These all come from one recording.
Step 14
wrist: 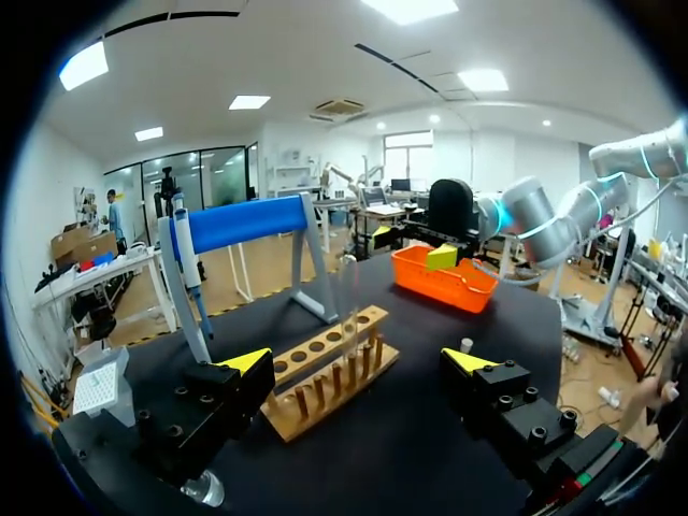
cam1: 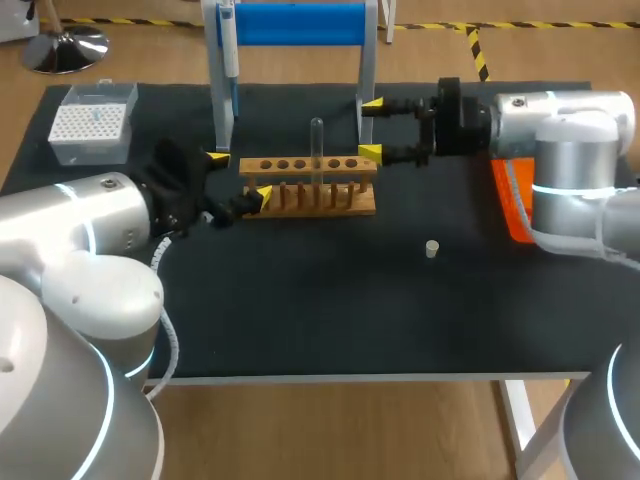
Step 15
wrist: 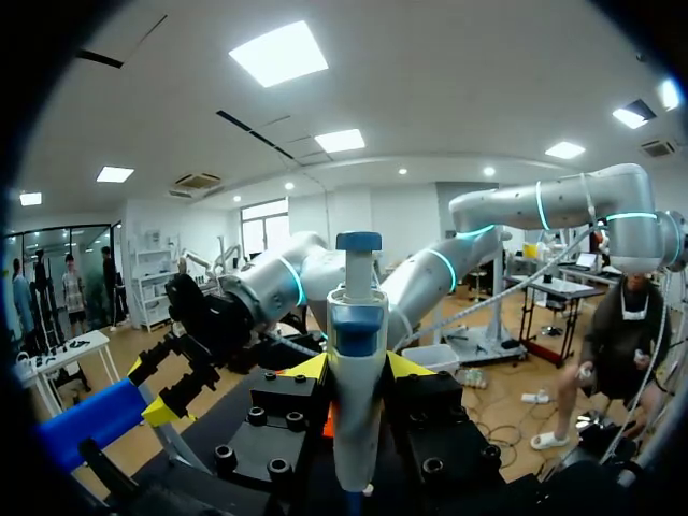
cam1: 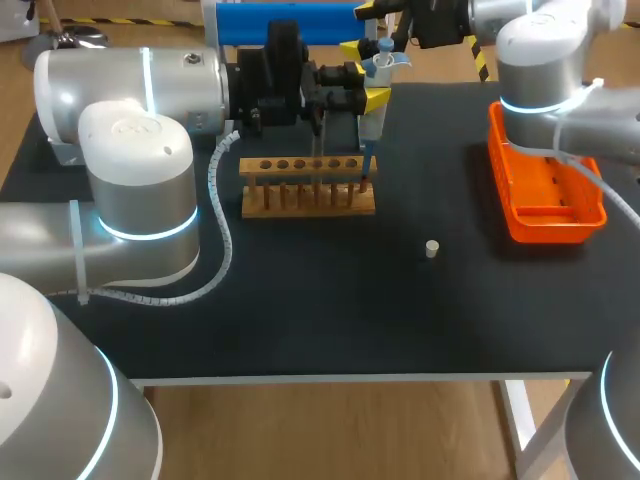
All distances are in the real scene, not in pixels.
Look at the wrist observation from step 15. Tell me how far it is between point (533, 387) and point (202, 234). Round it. It comes to 21 ft.
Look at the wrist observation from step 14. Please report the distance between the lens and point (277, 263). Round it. Point (277, 263) sits about 10 ft away.
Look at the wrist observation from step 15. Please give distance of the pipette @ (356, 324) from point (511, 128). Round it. approx 11 ft
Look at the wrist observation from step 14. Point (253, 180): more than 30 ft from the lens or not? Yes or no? No
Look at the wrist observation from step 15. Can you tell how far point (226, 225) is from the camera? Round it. Point (226, 225) sits about 18 ft away.
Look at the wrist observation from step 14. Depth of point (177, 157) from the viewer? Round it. Depth: 12 ft.
